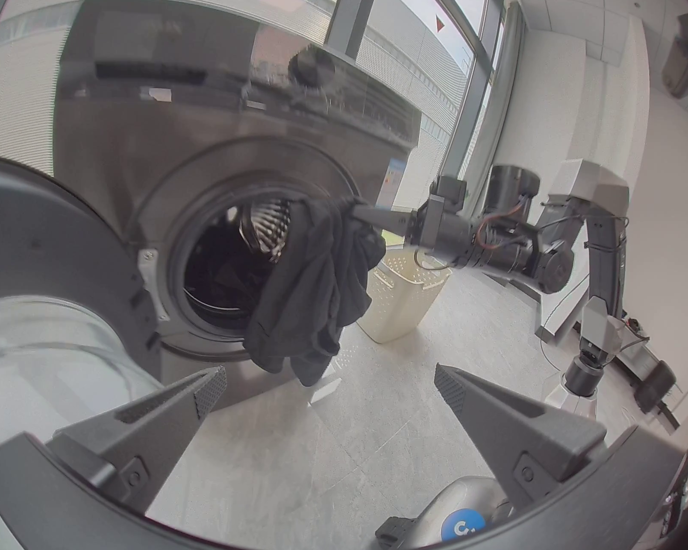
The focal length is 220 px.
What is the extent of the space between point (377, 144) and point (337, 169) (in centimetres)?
9.6

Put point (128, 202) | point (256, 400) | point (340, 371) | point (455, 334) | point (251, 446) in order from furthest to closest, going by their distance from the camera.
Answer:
point (455, 334) > point (340, 371) > point (256, 400) > point (251, 446) > point (128, 202)

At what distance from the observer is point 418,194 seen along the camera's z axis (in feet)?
6.03

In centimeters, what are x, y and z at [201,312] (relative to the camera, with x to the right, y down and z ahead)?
(-27.1, 7.7, 37.6)

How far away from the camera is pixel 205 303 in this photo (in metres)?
0.42

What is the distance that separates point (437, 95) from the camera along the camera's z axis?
123.6 cm

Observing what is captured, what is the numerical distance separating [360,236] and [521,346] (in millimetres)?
1697

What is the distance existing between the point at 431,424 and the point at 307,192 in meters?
0.85

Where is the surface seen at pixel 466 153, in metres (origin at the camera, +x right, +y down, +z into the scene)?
(1.105, -1.051, 1.683)

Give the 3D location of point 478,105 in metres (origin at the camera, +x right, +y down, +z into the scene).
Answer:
(1.175, -1.402, 1.417)

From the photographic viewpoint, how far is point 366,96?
29.2cm

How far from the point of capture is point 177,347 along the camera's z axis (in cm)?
33.3

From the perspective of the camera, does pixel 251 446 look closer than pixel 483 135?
Yes

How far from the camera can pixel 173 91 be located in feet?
0.47

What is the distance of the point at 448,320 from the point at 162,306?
55.49 inches

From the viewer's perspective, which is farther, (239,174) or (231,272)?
(231,272)

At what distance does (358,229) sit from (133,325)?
0.951 feet

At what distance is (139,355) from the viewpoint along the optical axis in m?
0.20

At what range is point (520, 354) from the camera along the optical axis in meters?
1.21

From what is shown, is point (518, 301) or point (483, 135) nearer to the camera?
point (483, 135)

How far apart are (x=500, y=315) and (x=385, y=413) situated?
56.01 inches

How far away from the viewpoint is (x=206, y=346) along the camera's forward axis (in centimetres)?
37.7

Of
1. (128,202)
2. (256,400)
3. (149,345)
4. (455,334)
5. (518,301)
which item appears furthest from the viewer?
(518,301)
